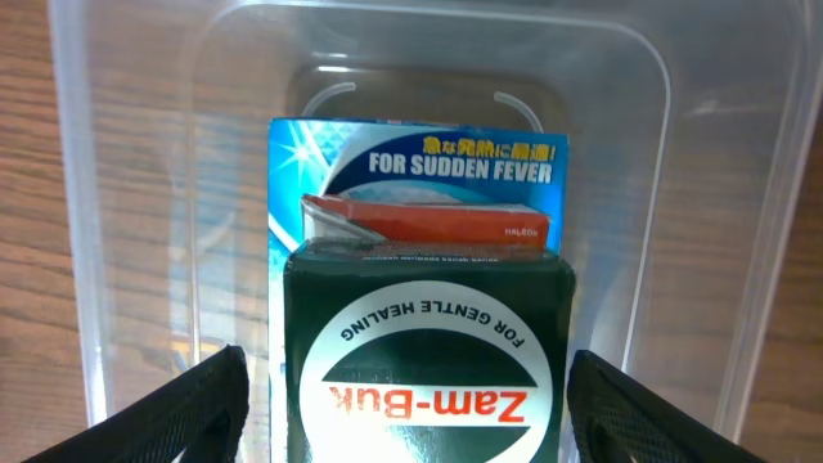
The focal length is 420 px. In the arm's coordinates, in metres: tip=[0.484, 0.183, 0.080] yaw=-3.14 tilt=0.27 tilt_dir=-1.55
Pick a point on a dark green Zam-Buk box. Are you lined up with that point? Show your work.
Dark green Zam-Buk box: at (427, 323)
Spot straight below the gripper: (406, 382)
Gap right in the image ~ 0.004 m
Gap up in the image ~ 0.014 m
Image right, in the arm's axes = (cos(yaw), sin(yaw)) = (cos(-3.14), sin(-3.14)) = (-1.000, -0.002)
Image up, in the arm's axes = (-sin(yaw), cos(yaw)) = (0.002, -1.000)
Move = gap right * image right + gap up * image up = 0.004 * (-1.000, -0.002) + 0.014 * (0.002, -1.000) = (-0.004, -0.014) m
New position = tip + move = (0.484, 0.183) + (-0.004, -0.014) = (0.480, 0.169) m
Length of the move = sqrt((-0.004)**2 + (-0.014)**2) = 0.015 m
Lined up (within 0.02 m)? 0.015 < 0.02, so yes
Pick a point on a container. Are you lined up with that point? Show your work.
Container: at (675, 82)
Spot straight below the gripper: (406, 382)
Gap right in the image ~ 0.105 m
Gap up in the image ~ 0.082 m
Image right, in the arm's axes = (cos(yaw), sin(yaw)) = (cos(-3.14), sin(-3.14)) = (-1.000, -0.002)
Image up, in the arm's axes = (-sin(yaw), cos(yaw)) = (0.002, -1.000)
Move = gap right * image right + gap up * image up = 0.105 * (-1.000, -0.002) + 0.082 * (0.002, -1.000) = (-0.105, -0.082) m
New position = tip + move = (0.484, 0.183) + (-0.105, -0.082) = (0.379, 0.101) m
Length of the move = sqrt((-0.105)**2 + (-0.082)**2) = 0.133 m
Lined up (within 0.02 m)? 0.133 >= 0.02, so no
